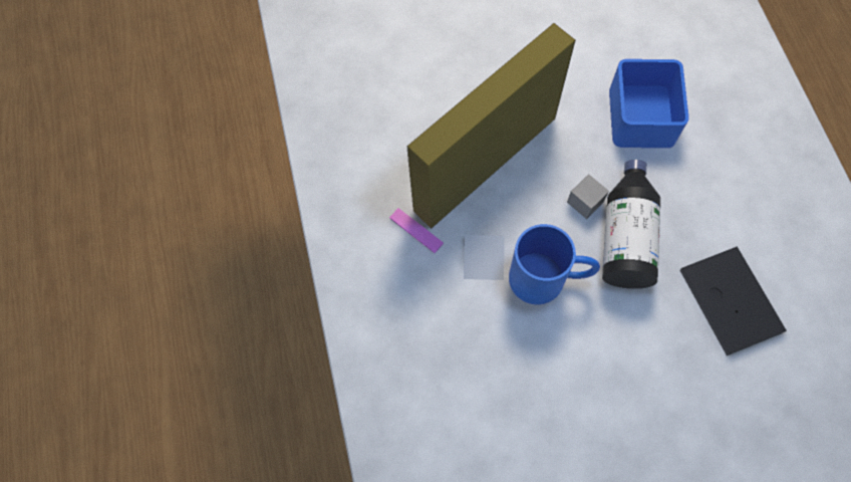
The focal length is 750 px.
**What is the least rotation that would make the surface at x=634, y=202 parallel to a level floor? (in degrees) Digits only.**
10

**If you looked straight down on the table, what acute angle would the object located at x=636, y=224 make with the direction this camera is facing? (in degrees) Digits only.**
12

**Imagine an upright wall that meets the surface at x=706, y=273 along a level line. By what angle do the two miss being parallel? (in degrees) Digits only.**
90

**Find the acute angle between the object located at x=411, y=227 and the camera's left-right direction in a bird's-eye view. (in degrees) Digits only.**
40

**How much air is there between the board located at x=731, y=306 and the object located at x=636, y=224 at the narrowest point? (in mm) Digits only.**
41

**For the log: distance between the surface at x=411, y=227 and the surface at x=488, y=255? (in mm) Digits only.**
111

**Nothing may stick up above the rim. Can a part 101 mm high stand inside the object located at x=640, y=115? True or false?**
False

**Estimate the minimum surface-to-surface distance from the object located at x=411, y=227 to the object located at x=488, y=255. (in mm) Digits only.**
28

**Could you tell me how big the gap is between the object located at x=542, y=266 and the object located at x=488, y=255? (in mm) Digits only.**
6

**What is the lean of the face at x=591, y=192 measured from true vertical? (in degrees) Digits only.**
90

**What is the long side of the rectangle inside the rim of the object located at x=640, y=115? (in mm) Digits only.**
96

